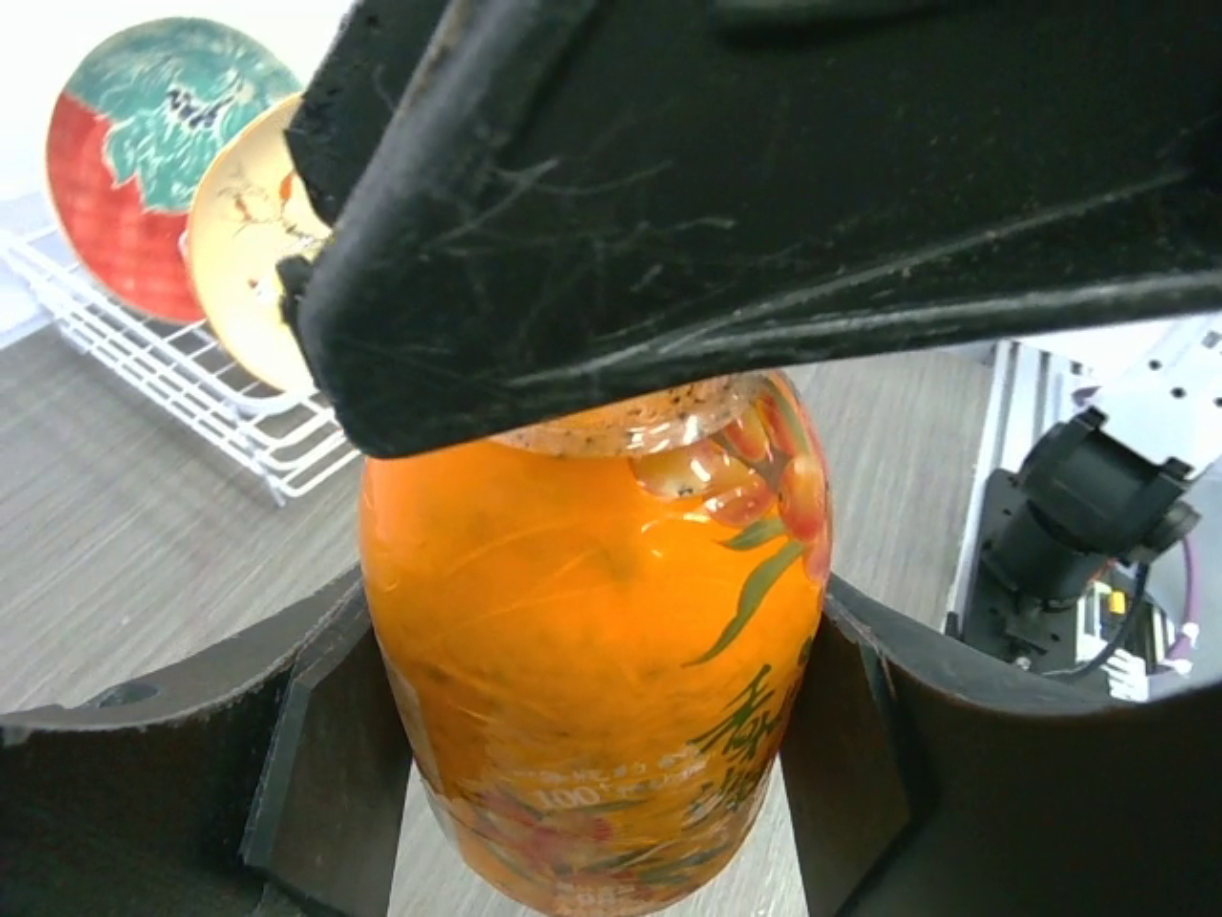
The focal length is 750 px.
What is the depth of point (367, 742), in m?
0.105
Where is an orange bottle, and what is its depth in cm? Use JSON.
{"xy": [596, 583], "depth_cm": 7.6}
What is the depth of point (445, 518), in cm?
7.8
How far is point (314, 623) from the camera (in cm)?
9.8
